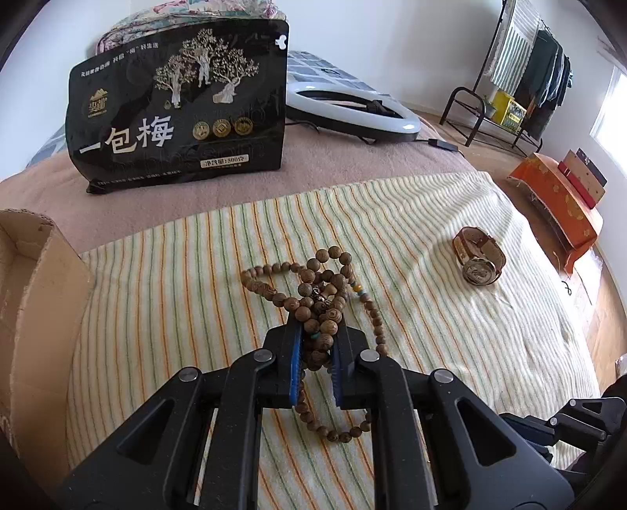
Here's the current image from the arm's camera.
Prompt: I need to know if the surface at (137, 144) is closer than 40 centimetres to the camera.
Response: yep

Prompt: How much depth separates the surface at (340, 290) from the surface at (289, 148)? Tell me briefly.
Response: It's 15.2 centimetres farther away.

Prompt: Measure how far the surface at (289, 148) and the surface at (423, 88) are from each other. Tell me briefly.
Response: Estimated: 186.9 centimetres.

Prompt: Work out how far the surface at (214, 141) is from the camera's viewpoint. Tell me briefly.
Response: Close to 19.1 centimetres.

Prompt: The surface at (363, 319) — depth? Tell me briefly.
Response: Approximately 15.0 centimetres.

